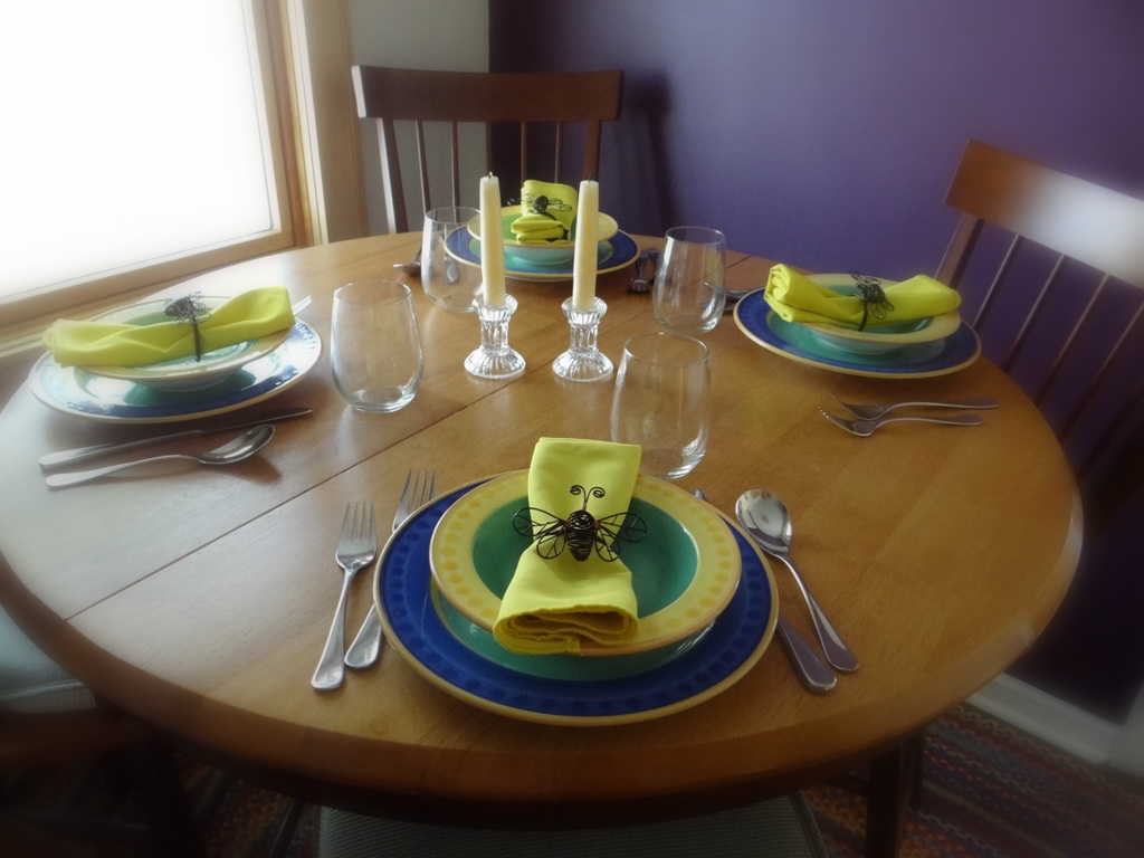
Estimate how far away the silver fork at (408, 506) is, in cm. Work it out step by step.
Edges: (426, 470), (356, 671)
Actual size across the view ≈ 18.8 cm
Size in the image = √((426 - 356)² + (671 - 470)²) = 213 px
Focal length ≈ 810 px
Depth = focal length × actual size / size in the image = 810 × 18.8 / 213 = 71.5 cm
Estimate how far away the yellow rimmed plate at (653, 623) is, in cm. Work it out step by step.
Edges: (430, 557), (740, 573)
Actual size across the view ≈ 23.8 cm
Size in the image = √((740 - 430)² + (573 - 557)²) = 310 px
Depth = focal length × actual size / size in the image = 810 × 23.8 / 310 = 62.2 cm
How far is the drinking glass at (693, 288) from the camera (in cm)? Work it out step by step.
Edges: (690, 226), (690, 335)
Actual size across the view ≈ 13.8 cm
Size in the image = 335 - 226 = 109 px
Depth = focal length × actual size / size in the image = 810 × 13.8 / 109 = 102.6 cm
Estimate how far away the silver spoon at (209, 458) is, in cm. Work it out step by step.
Edges: (47, 487), (274, 433)
Actual size across the view ≈ 22.6 cm
Size in the image = √((274 - 47)² + (487 - 433)²) = 233 px
Depth = focal length × actual size / size in the image = 810 × 22.6 / 233 = 78.6 cm
